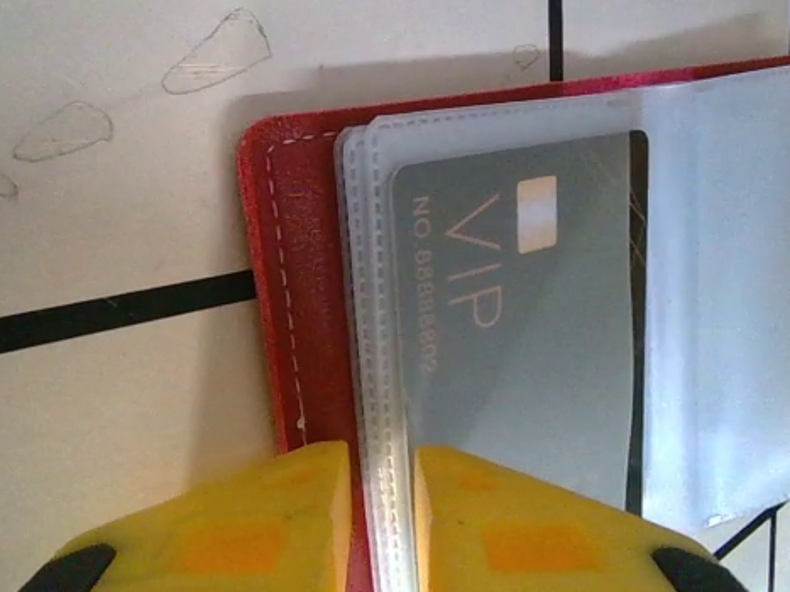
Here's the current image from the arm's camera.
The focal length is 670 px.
Hey, is the hand aimed at the red card holder @ (286,153) to within about 0.78 in? Answer in JSON.
Answer:
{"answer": false}
How far forward must the end effector still travel before its fingertips draw level with the grey credit card? Use inches. Answer in JSON.
Answer:
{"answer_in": 0.8}
What would it take, sideways and vertically, for the arm to point at the grey credit card? Use inches. Answer in JSON. Positive means right and up.
Answer:
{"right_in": 0.8, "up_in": 1.0}
how far till the fingertips are even with the red card holder @ (286,153)
Use inches. Answer in JSON.
Answer:
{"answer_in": 0.4}
